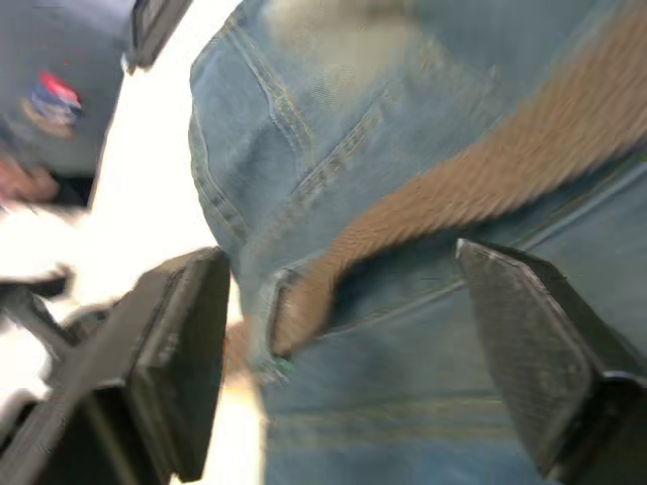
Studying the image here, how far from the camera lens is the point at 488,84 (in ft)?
0.443

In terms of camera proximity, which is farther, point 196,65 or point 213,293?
point 196,65

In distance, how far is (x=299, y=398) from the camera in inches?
6.98

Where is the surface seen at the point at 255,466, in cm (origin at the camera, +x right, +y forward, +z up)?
(-3.3, 19.5, -11.3)

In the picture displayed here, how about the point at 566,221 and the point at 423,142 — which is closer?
the point at 566,221

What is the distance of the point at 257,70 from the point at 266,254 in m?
0.140

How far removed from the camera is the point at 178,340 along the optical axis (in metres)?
0.062

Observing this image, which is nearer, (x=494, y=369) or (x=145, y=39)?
(x=494, y=369)

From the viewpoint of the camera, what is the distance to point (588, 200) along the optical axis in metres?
0.099

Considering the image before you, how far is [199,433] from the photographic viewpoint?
69 millimetres

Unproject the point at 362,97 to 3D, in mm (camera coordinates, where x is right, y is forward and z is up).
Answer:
(20, 191, 68)

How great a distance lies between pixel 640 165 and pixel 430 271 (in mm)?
63

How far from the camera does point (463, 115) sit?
140mm

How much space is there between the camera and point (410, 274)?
137mm

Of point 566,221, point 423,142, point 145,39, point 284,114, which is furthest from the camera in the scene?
point 145,39

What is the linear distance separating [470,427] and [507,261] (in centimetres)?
6.1

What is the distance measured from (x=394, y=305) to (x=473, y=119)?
0.070 m

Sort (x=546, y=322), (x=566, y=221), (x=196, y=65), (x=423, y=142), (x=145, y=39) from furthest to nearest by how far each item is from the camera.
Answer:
(x=145, y=39) > (x=196, y=65) > (x=423, y=142) > (x=566, y=221) > (x=546, y=322)

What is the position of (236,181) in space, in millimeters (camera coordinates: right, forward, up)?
(-57, 268, 38)

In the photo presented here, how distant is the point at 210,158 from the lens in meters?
0.306

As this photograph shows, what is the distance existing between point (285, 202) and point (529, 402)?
170 millimetres

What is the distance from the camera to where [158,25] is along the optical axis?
52.0 centimetres
